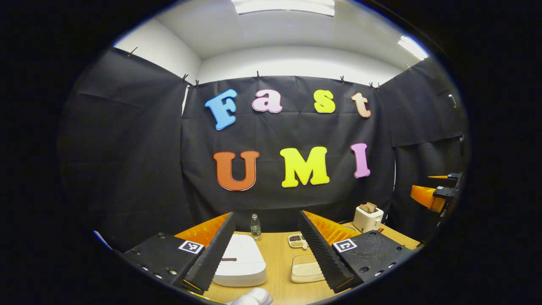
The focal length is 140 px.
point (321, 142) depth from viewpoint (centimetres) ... 89.1
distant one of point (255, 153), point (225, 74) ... point (225, 74)
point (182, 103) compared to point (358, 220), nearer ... point (358, 220)
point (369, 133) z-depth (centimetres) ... 86.8
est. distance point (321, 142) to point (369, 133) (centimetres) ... 45.0
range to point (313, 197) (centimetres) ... 84.9
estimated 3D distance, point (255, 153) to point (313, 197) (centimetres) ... 52.3
